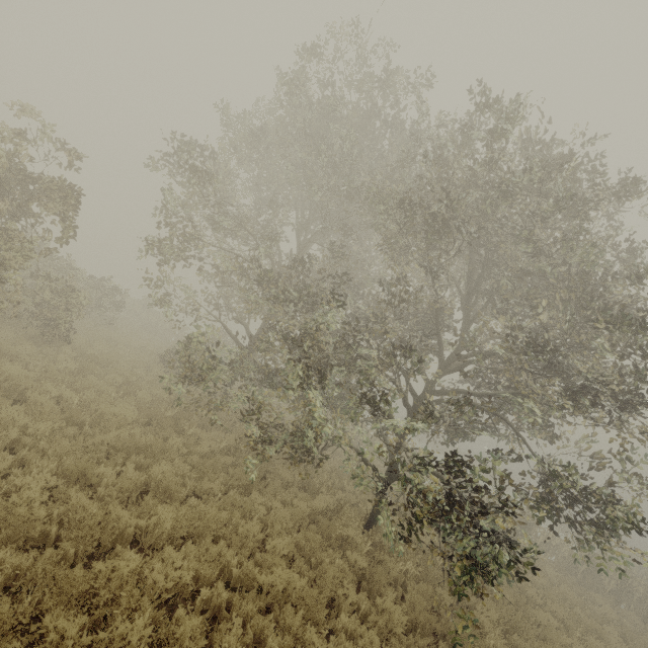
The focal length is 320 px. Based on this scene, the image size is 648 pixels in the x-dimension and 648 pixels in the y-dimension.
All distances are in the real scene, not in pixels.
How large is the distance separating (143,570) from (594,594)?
18.6 metres

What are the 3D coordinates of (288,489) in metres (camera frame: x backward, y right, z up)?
(-9.95, -1.10, -5.09)

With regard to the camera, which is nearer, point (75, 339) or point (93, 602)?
point (93, 602)

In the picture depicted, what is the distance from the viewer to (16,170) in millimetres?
8102

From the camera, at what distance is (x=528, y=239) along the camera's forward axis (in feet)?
25.7

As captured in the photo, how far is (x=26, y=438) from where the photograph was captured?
616 cm

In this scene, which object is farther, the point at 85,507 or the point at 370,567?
the point at 370,567

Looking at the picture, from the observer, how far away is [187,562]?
5.40 m

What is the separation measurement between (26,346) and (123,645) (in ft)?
31.1

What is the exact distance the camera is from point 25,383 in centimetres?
798

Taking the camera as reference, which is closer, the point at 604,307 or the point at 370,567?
the point at 604,307

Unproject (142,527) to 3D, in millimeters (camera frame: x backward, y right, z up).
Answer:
(-5773, -3239, -3617)

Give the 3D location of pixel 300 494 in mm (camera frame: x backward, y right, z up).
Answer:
(-9805, -720, -5163)

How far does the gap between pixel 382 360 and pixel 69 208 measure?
997 cm

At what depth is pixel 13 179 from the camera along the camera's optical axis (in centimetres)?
909

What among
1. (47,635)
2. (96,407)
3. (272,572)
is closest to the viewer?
(47,635)

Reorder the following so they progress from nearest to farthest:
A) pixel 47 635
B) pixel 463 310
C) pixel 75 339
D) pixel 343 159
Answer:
pixel 47 635 → pixel 463 310 → pixel 343 159 → pixel 75 339

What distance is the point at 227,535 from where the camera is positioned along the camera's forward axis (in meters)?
6.41

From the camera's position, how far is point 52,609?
3.75 meters

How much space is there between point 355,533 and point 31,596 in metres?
6.59

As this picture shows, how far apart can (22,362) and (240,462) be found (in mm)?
6854

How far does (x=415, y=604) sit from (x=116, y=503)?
6.50m

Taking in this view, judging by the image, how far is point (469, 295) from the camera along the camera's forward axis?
10.4 m
